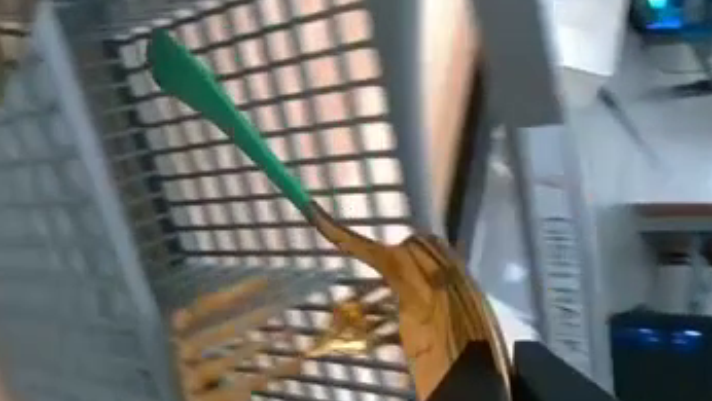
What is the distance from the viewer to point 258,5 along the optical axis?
0.235 meters

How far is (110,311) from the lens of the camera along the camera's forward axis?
7.04 inches

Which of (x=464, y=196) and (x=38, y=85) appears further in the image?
(x=464, y=196)

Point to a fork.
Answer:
(268, 342)

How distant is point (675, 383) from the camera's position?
100.26 inches

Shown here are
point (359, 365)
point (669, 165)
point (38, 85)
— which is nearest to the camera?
point (38, 85)

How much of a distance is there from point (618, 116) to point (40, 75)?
303.2cm

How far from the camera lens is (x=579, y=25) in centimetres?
186.1

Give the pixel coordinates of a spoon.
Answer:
(371, 249)

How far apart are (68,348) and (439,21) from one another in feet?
1.197

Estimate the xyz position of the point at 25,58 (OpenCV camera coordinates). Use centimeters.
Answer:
(-7.4, -3.2, 16.4)

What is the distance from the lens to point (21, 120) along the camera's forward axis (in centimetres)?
17.7

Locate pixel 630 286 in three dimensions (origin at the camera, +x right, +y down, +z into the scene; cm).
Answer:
(129.7, 40.4, 298.4)

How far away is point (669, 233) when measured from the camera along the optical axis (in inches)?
119.83

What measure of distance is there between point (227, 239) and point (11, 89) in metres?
0.123

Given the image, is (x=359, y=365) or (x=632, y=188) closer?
(x=359, y=365)

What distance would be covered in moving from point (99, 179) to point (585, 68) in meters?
1.850

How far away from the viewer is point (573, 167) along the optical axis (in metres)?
0.180

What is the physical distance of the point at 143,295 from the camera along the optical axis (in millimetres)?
169
